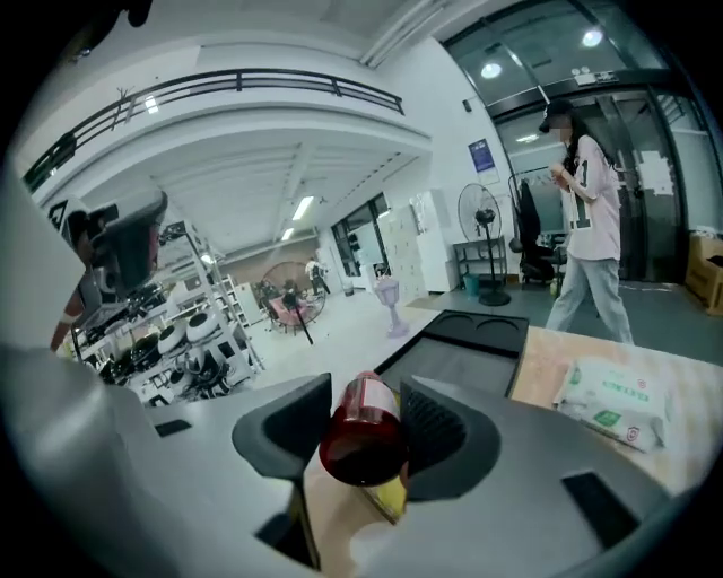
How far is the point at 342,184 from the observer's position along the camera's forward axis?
3626 mm

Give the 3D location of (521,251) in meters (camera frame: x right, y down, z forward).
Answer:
(2.197, -0.590, 1.880)

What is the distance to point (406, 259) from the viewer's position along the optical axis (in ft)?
10.95

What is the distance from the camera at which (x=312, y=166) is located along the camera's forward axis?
2443 millimetres

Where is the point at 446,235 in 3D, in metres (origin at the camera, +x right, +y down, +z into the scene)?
(1.382, -0.981, 2.667)

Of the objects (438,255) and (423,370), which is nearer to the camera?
(423,370)

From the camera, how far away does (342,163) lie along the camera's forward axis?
8.701 ft

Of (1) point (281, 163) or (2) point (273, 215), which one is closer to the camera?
(1) point (281, 163)

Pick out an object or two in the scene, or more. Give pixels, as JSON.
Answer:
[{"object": "bottle", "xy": [367, 412]}]

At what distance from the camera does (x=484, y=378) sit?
0.21 metres

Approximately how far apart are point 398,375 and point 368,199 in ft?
15.45

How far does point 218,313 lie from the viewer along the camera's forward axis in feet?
3.69

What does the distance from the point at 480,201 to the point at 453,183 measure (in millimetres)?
569

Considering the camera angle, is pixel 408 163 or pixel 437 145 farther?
pixel 408 163

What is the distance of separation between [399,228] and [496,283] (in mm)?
1997

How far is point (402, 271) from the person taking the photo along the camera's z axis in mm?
3530

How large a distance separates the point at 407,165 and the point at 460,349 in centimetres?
375.1

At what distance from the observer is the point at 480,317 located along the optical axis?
0.33 metres
